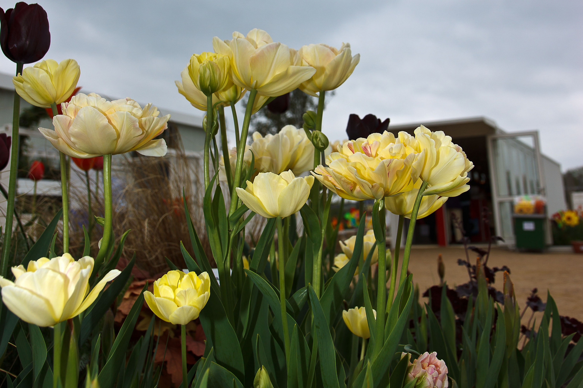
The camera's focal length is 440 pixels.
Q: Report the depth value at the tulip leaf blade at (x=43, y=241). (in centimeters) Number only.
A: 48.4
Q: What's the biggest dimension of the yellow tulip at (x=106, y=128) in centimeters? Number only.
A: 11.2
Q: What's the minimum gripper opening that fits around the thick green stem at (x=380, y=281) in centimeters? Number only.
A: 0.7
